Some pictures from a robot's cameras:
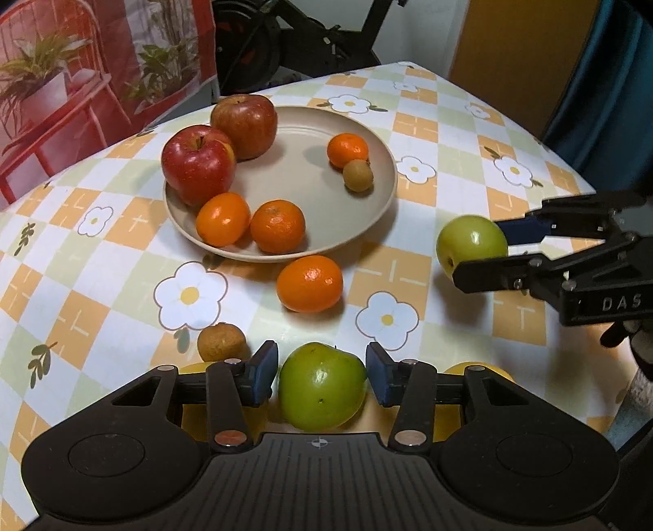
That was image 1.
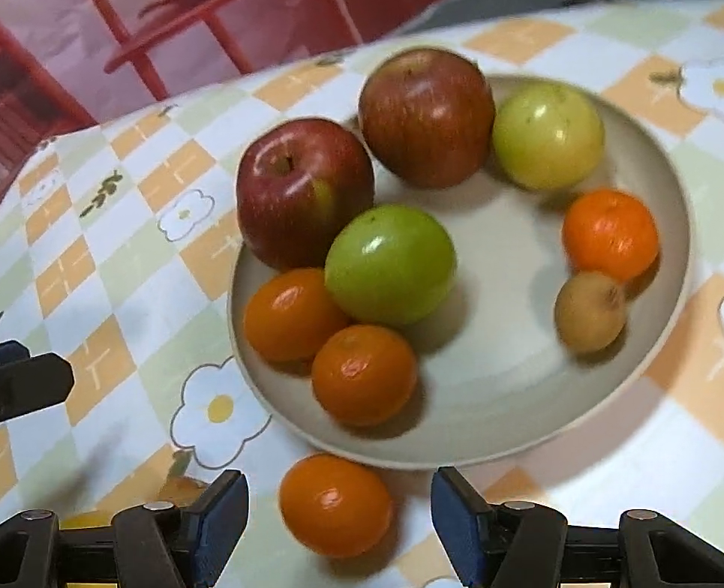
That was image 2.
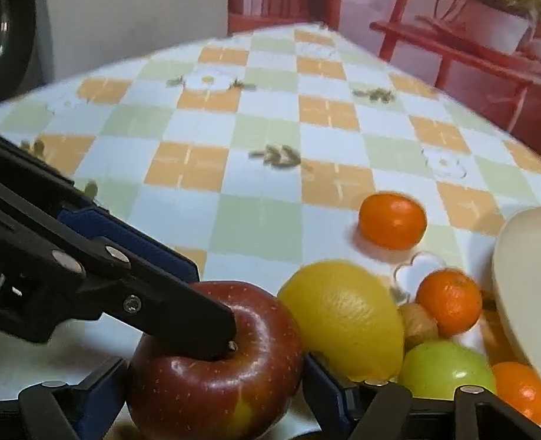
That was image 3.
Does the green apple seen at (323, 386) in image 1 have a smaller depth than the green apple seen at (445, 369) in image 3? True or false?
true
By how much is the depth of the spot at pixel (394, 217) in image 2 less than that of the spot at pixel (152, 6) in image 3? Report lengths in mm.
893 mm
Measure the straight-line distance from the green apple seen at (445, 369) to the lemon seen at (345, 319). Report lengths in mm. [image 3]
50 mm
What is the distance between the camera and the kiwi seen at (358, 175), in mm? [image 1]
237 mm
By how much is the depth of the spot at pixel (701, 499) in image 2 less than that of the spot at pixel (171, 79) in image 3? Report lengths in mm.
279 mm
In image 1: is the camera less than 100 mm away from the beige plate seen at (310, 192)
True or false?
false
